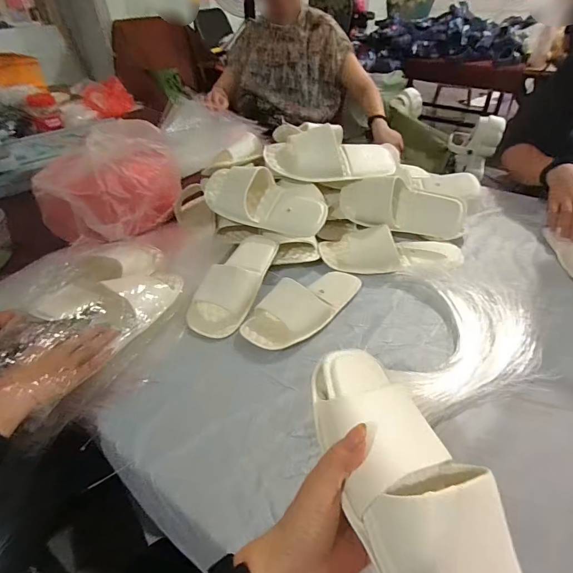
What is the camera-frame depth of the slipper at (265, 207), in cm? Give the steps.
Edge pixels: (205, 183), (326, 217)
Physical size parallel to the image plane ≈ 24.6 cm
Apparent size = sqrt((326 - 205)^2 + (217 - 183)^2) = 126 px
Focal length ≈ 370 px
Distance from the camera = focal length * physical size / apparent size = 370 * 24.6 / 126 = 72.2 cm
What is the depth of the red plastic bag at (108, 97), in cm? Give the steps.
Edge pixels: (81, 99), (134, 99)
Physical size parallel to the image plane ≈ 21.8 cm
Apparent size = 134 - 81 = 53 px
Distance from the camera = focal length * physical size / apparent size = 370 * 21.8 / 53 = 152.2 cm
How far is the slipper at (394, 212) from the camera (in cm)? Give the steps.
Edge pixels: (340, 193), (465, 218)
Physical size parallel to the image plane ≈ 25.3 cm
Apparent size = sqrt((465 - 340)^2 + (218 - 193)^2) = 127 px
Distance from the camera = focal length * physical size / apparent size = 370 * 25.3 / 127 = 73.7 cm
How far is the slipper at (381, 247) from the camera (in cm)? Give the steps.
Edge pixels: (323, 261), (455, 245)
Physical size parallel to the image plane ≈ 25.1 cm
Apparent size = sqrt((455 - 323)^2 + (261 - 245)^2) = 133 px
Distance from the camera = focal length * physical size / apparent size = 370 * 25.1 / 133 = 69.8 cm
